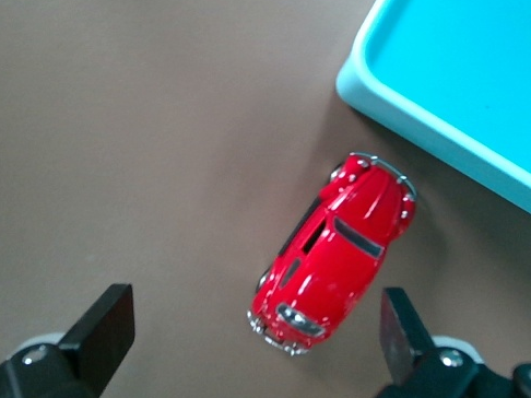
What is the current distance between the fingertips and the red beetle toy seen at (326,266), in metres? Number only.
0.034
